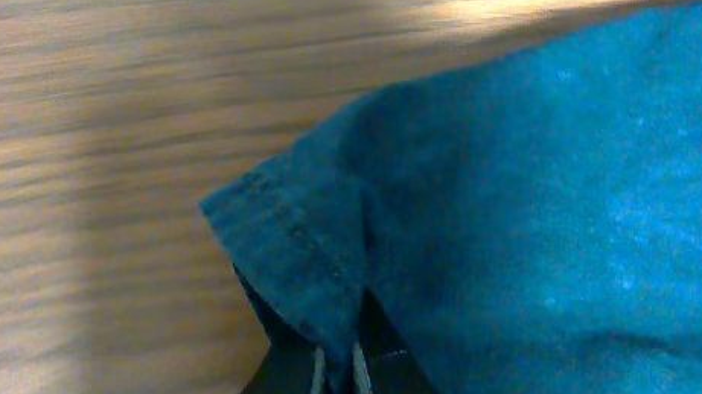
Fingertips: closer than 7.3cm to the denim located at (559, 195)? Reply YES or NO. YES
